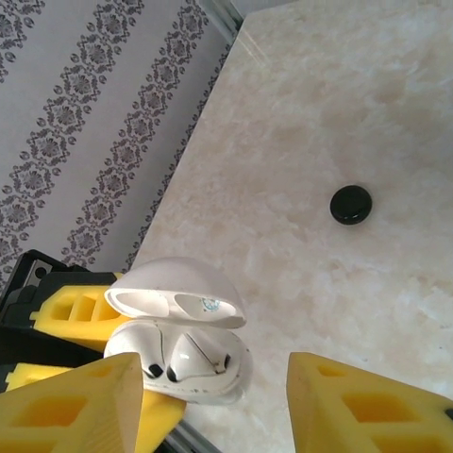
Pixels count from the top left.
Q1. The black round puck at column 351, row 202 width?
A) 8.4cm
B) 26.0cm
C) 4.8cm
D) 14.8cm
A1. C)

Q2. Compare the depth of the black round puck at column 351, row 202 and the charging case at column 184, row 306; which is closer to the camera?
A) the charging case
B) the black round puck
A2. A)

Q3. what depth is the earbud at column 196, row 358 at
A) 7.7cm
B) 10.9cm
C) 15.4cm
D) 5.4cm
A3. B)

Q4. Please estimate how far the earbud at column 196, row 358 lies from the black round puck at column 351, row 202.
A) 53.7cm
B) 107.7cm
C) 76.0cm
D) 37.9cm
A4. D)

